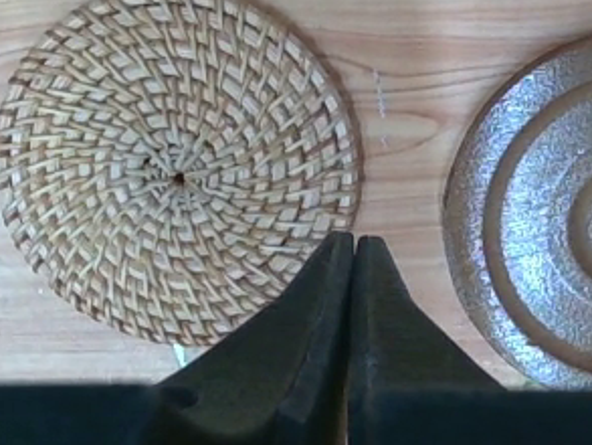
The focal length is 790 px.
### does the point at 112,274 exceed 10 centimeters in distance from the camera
Yes

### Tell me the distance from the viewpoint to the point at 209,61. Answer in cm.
22.4 centimeters

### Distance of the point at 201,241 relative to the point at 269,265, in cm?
2.1 centimeters

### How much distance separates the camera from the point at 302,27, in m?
0.221 meters

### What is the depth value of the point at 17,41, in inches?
9.2 inches

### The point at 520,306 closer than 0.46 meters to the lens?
Yes

